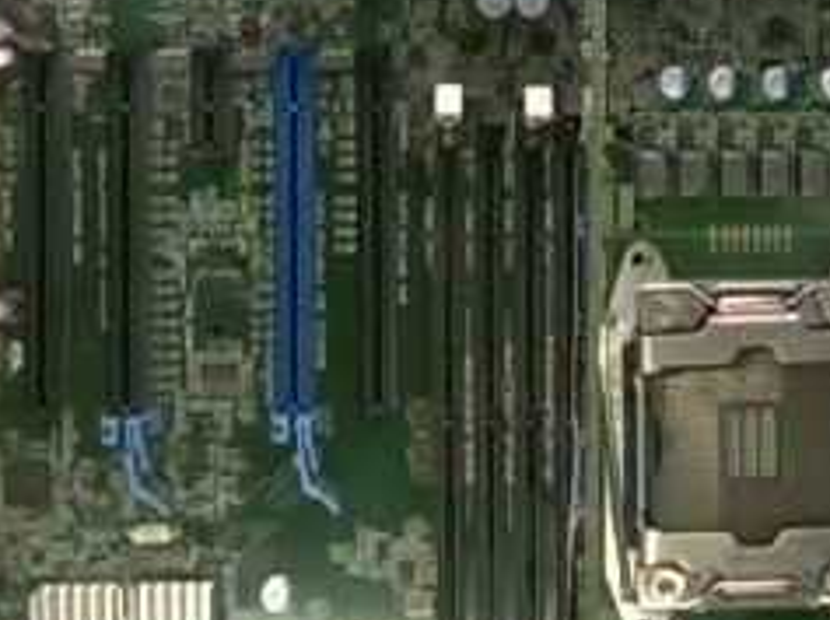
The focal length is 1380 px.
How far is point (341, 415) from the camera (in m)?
0.349
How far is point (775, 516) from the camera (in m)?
0.353
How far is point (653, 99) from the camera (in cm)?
35.5
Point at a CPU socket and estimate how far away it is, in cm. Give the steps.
Position in the image: (758, 474)
Opposite edges: (759, 281), (759, 607)
Apparent size = 607 − 281 = 326 px
Actual size ≈ 8.3 cm
Distance from the camera = focal length × actual size ÷ apparent size = 1380 × 8.3 ÷ 326 = 35.1 cm
